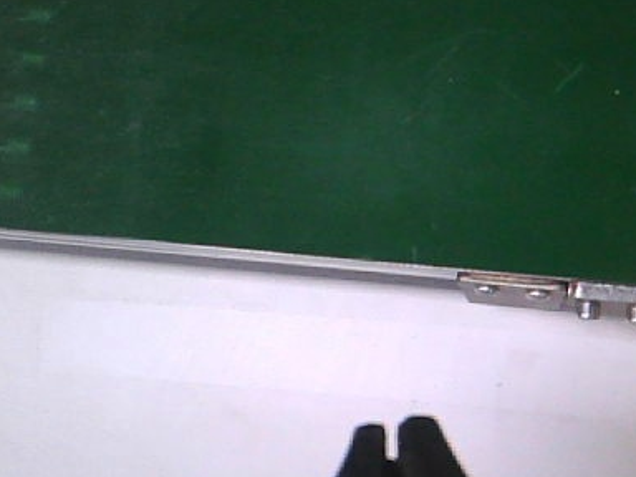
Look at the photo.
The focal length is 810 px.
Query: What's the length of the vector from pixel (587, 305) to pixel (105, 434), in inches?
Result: Around 7.9 inches, point to point.
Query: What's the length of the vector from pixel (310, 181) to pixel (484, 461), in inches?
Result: Around 5.0 inches, point to point.
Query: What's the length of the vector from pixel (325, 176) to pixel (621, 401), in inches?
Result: Around 5.5 inches, point to point.
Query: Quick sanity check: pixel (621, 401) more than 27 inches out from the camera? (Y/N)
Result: N
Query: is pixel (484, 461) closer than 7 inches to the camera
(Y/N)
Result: N
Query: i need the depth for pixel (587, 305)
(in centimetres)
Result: Depth: 23.9 centimetres.
